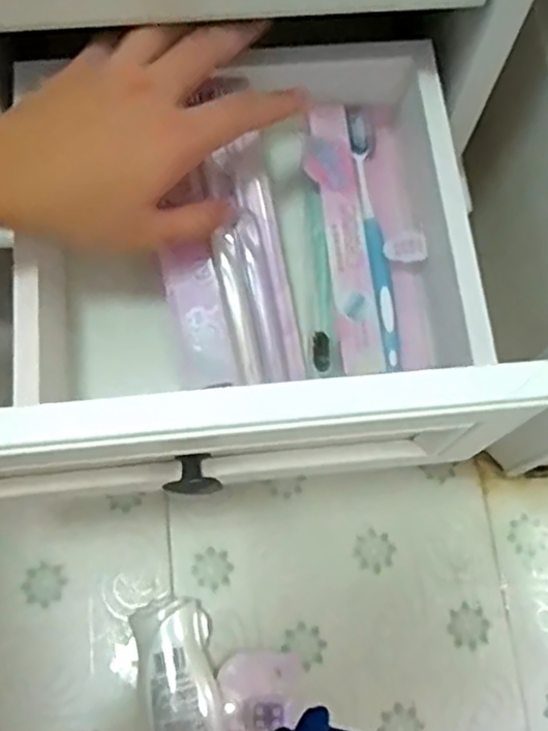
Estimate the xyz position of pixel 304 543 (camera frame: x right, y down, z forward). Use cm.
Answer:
(2.8, 16.4, 63.6)

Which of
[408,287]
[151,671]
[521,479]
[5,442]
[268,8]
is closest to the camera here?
[5,442]

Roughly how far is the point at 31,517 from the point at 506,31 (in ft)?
1.737

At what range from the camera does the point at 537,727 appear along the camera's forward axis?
0.588 meters

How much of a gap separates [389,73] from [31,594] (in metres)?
0.506

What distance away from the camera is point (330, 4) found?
1.196 feet

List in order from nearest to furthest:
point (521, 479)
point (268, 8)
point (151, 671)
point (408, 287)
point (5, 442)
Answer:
point (5, 442), point (268, 8), point (408, 287), point (151, 671), point (521, 479)

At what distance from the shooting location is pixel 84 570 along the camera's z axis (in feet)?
2.028

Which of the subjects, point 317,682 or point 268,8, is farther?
point 317,682

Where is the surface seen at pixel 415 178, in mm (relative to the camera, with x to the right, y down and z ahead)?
(94, -124, 465)

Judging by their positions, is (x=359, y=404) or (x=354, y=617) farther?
(x=354, y=617)

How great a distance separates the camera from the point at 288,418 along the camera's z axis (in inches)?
12.20

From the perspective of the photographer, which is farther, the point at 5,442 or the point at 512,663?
the point at 512,663

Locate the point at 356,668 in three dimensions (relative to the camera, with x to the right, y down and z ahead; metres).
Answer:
(0.071, 0.261, 0.591)

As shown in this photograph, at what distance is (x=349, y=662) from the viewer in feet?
1.946

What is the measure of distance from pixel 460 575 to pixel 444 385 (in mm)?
376

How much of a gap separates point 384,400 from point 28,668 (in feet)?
1.479

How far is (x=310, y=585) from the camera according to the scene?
0.623m

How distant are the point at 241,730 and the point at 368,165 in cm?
45.4

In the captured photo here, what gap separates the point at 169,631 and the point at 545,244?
1.413ft

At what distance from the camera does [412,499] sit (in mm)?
651

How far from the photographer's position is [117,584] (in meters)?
0.614

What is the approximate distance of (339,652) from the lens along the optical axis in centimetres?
59.7
